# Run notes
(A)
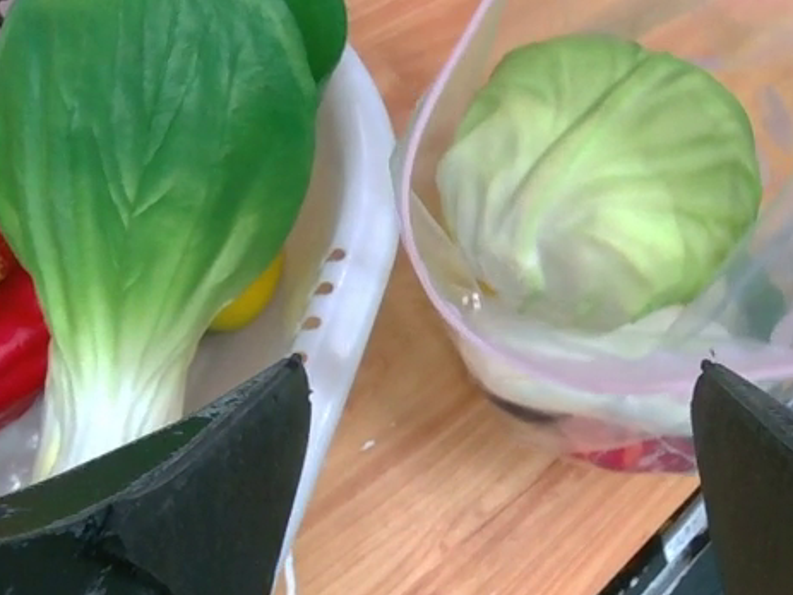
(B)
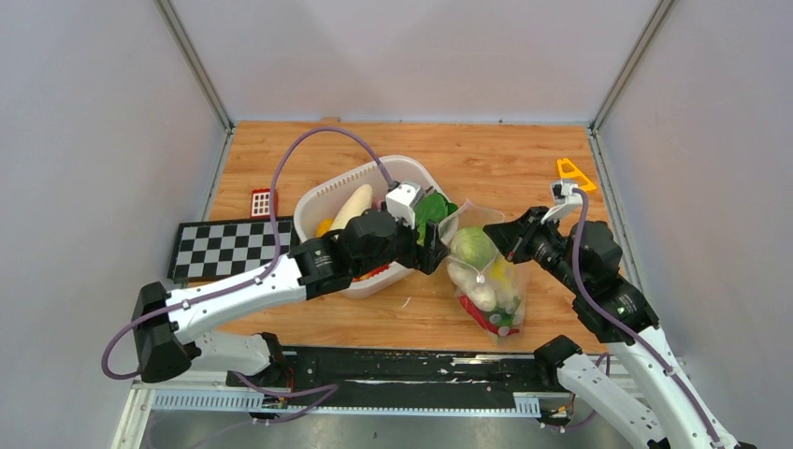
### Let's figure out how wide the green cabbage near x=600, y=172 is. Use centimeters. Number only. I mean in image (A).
8.5

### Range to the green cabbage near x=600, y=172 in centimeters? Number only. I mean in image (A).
19.9

